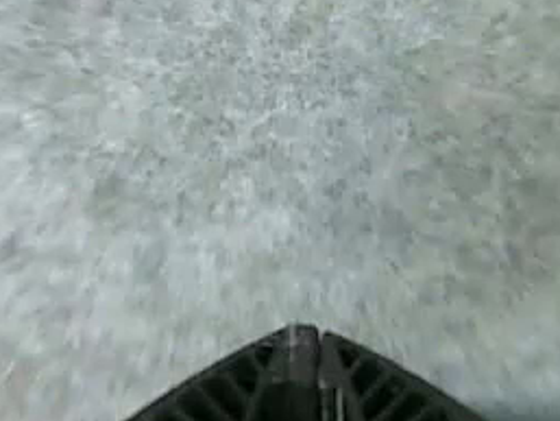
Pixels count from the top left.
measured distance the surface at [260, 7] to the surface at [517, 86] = 4.0 cm
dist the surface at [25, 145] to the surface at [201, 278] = 3.3 cm
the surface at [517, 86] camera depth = 14.6 cm
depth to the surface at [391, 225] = 15.0 cm
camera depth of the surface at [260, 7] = 14.6 cm
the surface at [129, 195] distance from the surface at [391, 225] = 4.0 cm
